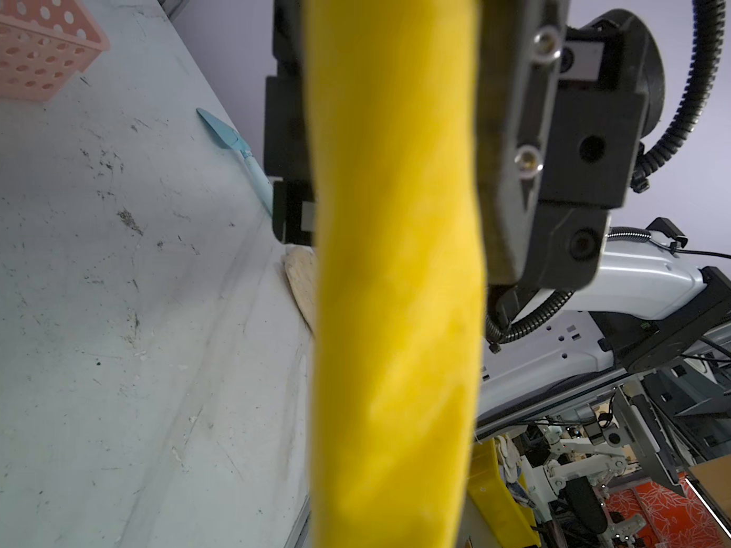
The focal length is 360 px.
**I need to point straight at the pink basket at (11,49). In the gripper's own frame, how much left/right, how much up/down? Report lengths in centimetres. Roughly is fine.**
27 cm left; 13 cm up

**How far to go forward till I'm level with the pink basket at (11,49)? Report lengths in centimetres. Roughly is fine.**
26 cm

